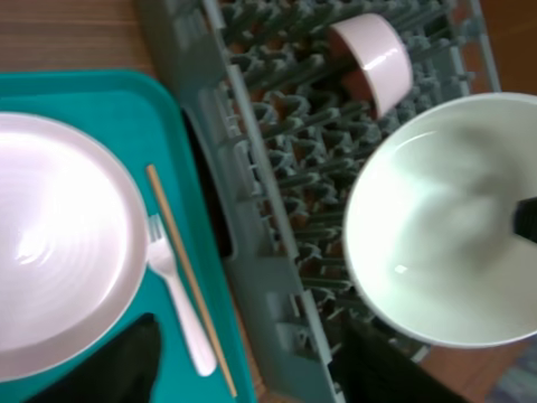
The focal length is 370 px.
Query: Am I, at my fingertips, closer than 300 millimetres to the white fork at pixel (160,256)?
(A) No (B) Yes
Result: B
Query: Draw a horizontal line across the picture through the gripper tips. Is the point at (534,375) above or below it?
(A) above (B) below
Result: B
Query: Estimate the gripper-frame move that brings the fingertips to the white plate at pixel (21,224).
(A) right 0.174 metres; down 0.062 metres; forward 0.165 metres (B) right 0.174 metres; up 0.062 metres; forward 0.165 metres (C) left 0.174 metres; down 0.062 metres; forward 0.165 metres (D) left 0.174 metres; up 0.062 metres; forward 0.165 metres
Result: C
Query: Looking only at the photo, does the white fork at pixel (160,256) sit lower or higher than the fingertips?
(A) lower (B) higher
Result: B
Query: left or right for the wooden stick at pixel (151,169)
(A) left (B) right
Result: A
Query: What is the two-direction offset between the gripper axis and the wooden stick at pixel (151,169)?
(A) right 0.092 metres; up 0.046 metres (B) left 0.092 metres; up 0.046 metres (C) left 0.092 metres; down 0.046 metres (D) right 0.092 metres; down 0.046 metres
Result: C
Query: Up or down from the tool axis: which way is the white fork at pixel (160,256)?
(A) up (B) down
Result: B
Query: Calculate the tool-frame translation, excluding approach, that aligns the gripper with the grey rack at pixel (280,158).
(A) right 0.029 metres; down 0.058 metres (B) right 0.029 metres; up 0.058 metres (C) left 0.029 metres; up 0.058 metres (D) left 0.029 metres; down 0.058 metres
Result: A
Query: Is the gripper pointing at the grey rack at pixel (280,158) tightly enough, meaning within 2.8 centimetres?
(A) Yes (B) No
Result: B
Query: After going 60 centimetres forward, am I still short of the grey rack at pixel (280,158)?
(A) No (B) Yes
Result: A
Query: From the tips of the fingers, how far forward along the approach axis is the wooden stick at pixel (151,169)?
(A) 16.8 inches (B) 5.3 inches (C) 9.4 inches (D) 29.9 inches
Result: C
